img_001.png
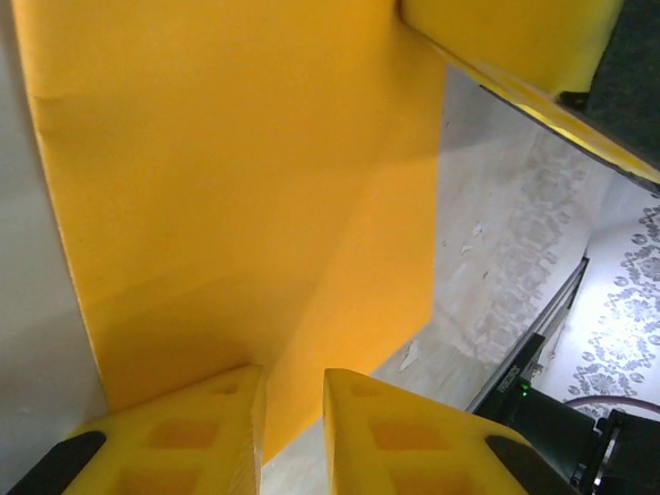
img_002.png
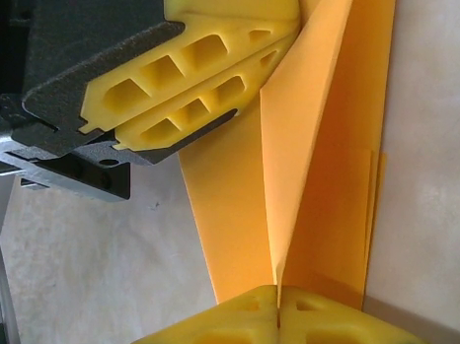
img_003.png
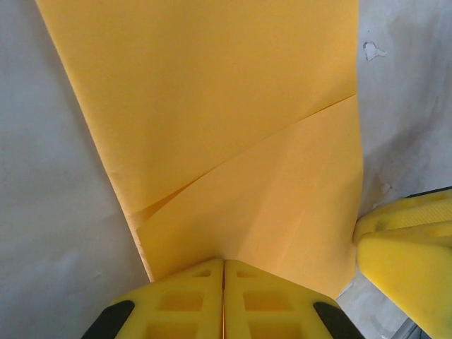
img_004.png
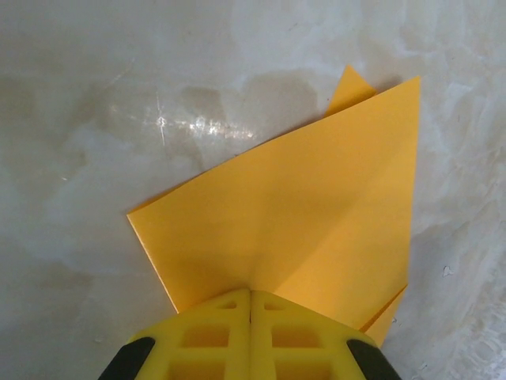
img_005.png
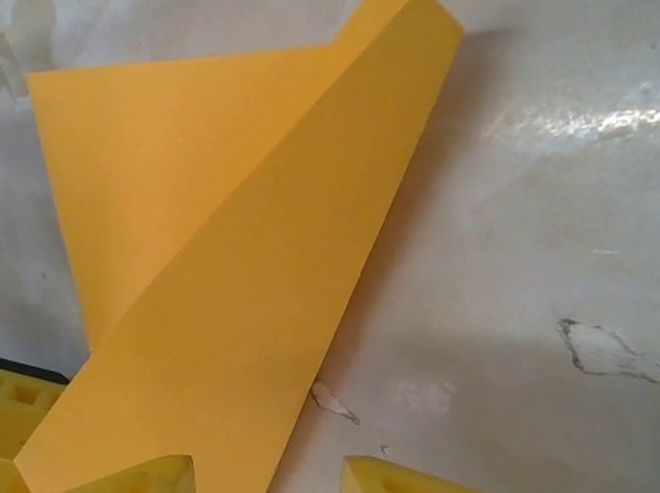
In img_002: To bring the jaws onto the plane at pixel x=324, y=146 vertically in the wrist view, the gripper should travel 3.0 centimetres up.
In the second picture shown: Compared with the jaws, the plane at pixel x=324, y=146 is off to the right.
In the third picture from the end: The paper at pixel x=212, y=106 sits 5.5 centimetres from the gripper's fingertips.
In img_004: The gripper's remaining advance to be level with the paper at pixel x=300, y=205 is 1.3 centimetres.
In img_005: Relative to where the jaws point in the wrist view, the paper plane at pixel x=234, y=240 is 3.3 centimetres up.
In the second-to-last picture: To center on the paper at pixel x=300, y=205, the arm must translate right.
